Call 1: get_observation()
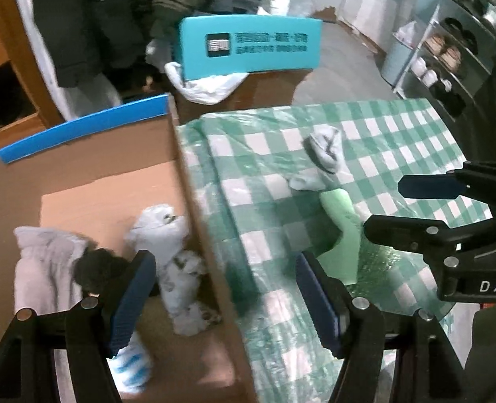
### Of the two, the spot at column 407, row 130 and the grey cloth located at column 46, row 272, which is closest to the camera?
the grey cloth located at column 46, row 272

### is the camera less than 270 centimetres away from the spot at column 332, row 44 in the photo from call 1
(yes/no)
yes

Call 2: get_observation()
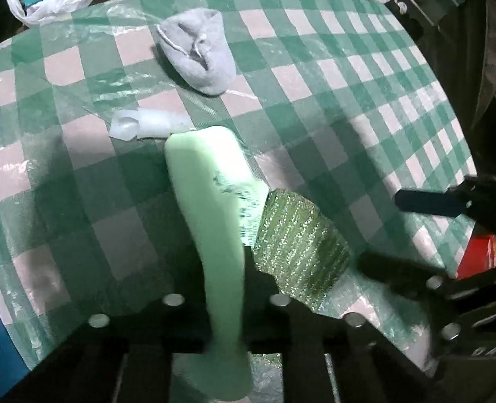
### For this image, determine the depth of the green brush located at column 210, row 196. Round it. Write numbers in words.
twelve centimetres

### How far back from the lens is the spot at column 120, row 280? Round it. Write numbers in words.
twelve centimetres

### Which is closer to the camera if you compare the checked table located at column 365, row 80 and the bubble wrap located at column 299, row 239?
the bubble wrap

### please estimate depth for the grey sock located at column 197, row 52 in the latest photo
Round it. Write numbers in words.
thirteen centimetres

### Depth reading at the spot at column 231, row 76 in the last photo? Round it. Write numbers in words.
fifteen centimetres

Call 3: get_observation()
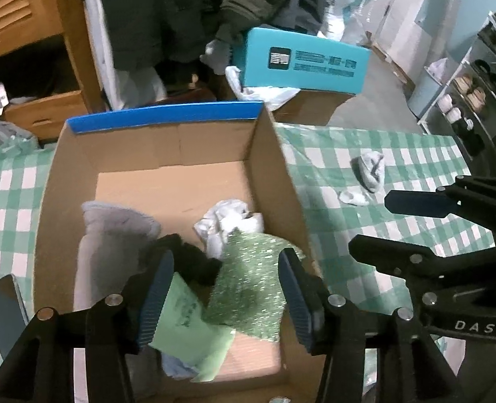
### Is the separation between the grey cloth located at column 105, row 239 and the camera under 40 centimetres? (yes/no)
yes

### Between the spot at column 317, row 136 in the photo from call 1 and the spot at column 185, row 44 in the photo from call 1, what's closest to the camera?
the spot at column 317, row 136 in the photo from call 1

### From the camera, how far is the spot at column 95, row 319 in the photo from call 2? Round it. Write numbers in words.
seven centimetres

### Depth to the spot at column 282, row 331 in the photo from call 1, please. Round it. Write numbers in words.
twenty-three centimetres

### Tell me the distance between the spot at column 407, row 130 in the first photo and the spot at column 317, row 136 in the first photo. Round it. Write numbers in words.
twenty-seven centimetres

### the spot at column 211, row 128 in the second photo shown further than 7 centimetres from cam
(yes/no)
yes

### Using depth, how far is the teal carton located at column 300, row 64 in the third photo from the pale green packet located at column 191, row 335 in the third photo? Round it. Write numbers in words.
fifty-four centimetres

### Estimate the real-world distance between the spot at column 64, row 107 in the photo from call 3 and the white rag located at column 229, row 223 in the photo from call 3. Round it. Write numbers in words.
sixty-nine centimetres

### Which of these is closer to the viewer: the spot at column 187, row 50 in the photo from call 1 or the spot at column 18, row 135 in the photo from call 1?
the spot at column 187, row 50 in the photo from call 1

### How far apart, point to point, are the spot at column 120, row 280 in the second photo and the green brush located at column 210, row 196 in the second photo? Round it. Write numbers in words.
seven centimetres

